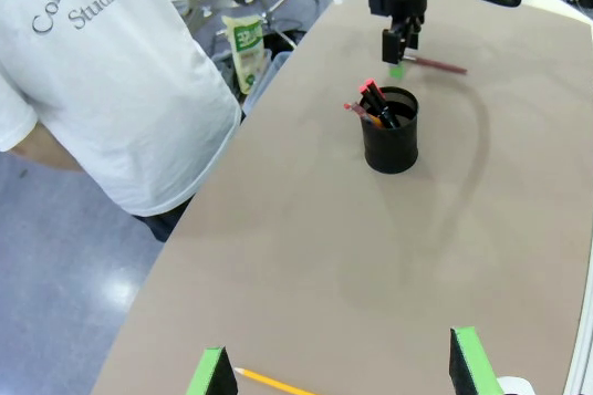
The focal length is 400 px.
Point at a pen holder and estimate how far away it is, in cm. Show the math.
Pixel: (391, 147)
Opposite edges: (363, 130), (416, 130)
Apparent size = 416 - 363 = 53 px
Actual size ≈ 7.3 cm
Depth = focal length * actual size / apparent size = 400 * 7.3 / 53 = 55.1 cm
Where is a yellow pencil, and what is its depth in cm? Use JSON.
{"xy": [246, 372], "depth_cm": 48.2}
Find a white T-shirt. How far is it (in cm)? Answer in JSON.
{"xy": [87, 53], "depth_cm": 49.5}
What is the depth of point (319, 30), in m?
0.793
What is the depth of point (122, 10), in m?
0.513
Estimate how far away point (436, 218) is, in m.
0.547
